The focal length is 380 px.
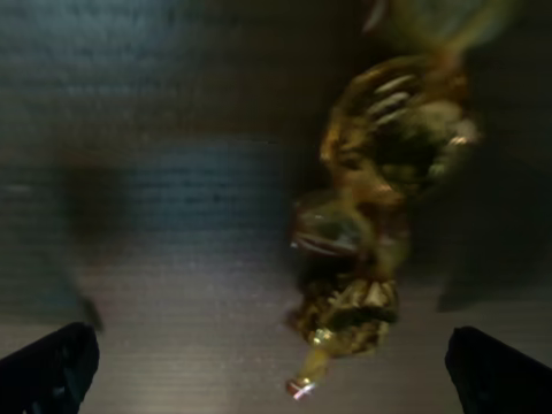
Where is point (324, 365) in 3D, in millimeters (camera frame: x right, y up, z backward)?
(13, -41, -97)

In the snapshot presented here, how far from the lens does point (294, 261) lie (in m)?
0.09

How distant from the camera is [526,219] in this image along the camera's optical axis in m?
0.08

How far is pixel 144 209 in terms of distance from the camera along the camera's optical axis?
0.07 m

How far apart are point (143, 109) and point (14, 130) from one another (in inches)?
0.89

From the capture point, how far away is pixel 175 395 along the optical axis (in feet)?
0.39

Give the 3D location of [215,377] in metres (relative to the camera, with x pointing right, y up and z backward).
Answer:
(-0.018, -0.052, -0.113)

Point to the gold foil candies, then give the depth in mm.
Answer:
(372, 207), 68 mm

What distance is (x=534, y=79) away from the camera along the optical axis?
0.07m

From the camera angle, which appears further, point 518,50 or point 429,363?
point 429,363

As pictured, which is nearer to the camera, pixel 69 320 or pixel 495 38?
pixel 495 38

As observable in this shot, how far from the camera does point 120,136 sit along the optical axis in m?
0.07

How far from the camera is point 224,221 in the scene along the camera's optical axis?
78mm

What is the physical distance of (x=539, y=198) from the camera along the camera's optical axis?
81 mm

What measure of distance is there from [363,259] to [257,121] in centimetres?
3.5

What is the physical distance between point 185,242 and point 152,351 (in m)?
0.04

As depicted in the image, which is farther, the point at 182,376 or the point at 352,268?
the point at 182,376
